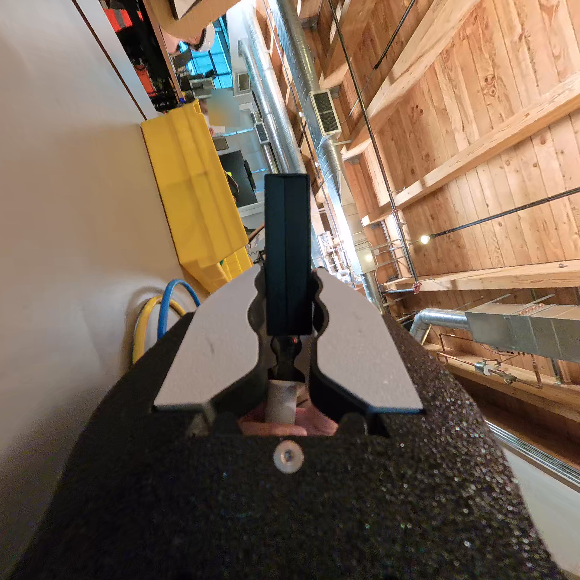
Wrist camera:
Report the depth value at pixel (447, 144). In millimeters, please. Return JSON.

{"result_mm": 2797}

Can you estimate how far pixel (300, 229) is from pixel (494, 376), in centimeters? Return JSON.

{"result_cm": 361.7}

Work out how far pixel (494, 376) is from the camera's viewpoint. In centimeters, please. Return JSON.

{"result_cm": 273.5}

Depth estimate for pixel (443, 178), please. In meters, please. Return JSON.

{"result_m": 2.557}

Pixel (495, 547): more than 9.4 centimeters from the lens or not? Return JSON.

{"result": false}

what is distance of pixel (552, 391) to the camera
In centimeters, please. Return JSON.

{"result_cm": 229.6}

